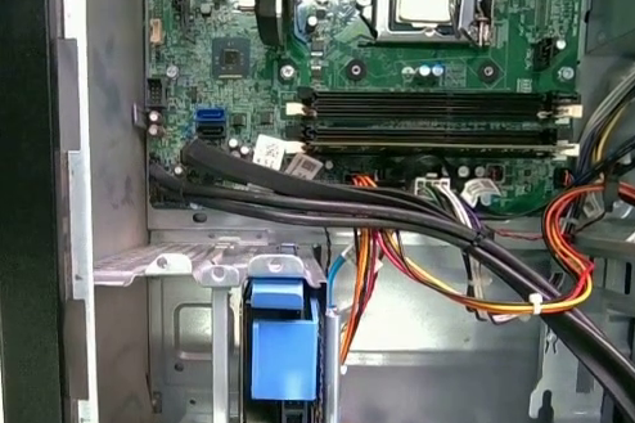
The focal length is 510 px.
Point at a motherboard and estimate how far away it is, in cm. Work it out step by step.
Location: (400, 64)
Opposite edges: (148, 79), (576, 79)
Apparent size = 576 - 148 = 428 px
Actual size: about 24.2 cm
Distance from the camera = focal length * actual size / apparent size = 510 * 24.2 / 428 = 28.8 cm
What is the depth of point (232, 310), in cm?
17.3
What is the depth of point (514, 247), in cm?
30.3
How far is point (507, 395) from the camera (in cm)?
32.4
